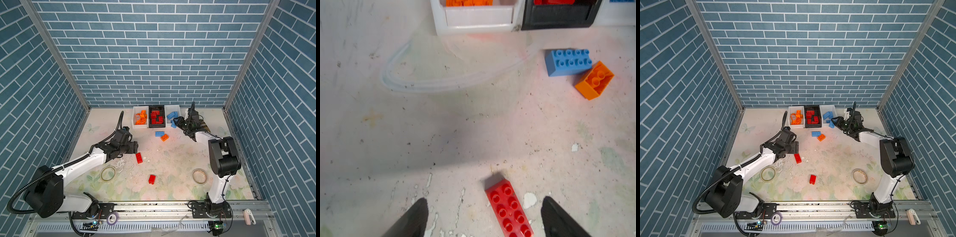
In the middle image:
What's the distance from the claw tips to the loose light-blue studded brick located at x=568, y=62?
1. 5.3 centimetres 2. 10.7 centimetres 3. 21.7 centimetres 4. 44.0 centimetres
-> 3
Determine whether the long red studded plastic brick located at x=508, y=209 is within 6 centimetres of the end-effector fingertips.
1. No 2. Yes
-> 1
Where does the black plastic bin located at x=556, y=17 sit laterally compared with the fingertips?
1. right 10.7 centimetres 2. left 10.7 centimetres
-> 1
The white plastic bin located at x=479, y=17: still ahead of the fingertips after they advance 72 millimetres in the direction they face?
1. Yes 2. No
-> 1
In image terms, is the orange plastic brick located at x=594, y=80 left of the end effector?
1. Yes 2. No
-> 2
